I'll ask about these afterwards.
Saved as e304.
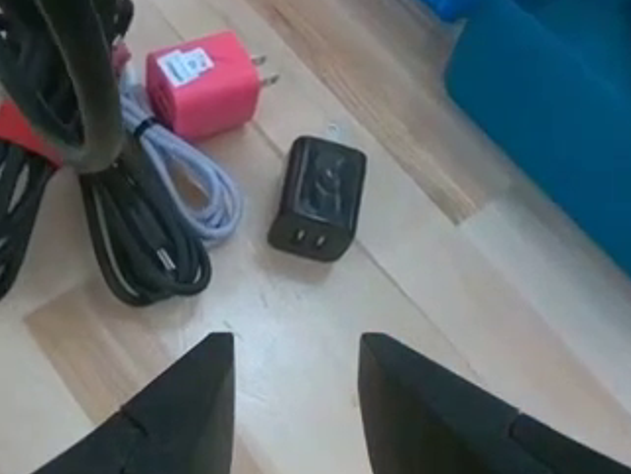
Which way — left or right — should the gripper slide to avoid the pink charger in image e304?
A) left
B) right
B) right
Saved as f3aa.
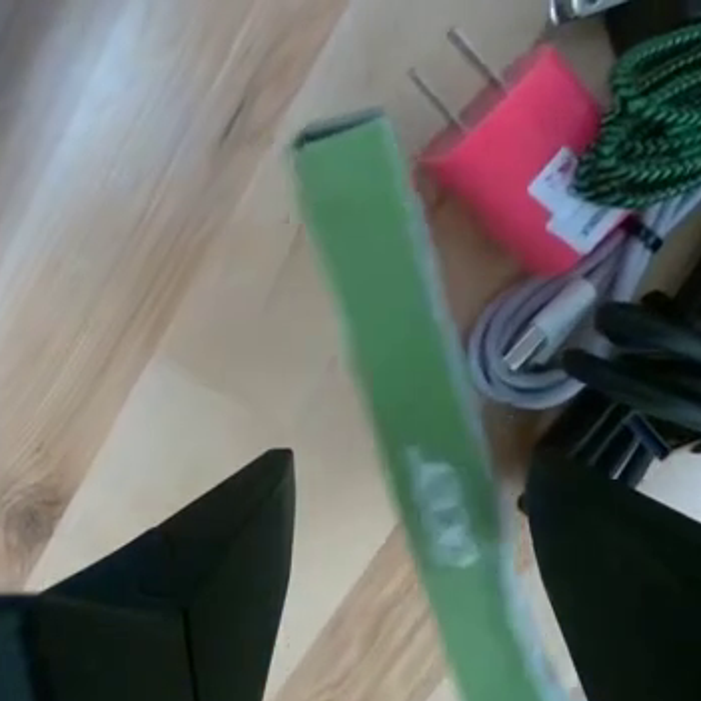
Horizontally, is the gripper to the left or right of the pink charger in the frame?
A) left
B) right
A) left
